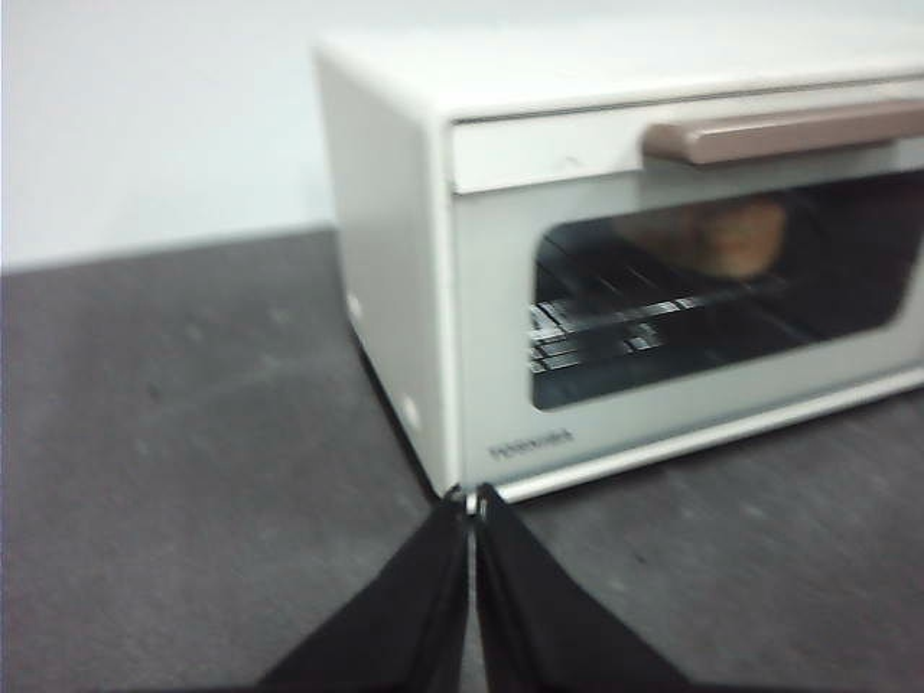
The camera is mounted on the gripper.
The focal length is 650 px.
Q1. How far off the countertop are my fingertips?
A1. 15.6 cm

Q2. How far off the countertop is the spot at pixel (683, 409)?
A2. 4.9 cm

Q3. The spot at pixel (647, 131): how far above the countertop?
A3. 19.1 cm

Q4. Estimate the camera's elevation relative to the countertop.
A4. 24.4 cm

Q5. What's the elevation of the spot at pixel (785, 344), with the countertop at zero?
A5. 7.3 cm

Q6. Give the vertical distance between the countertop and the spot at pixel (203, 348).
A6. 0.0 cm

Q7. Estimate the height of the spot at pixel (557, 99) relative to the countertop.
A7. 20.4 cm

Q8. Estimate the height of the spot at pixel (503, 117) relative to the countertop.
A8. 20.0 cm

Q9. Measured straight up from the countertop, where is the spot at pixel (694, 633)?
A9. 0.0 cm

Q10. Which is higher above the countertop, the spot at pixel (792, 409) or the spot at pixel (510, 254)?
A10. the spot at pixel (510, 254)

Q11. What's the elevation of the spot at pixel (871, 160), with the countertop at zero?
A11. 16.8 cm

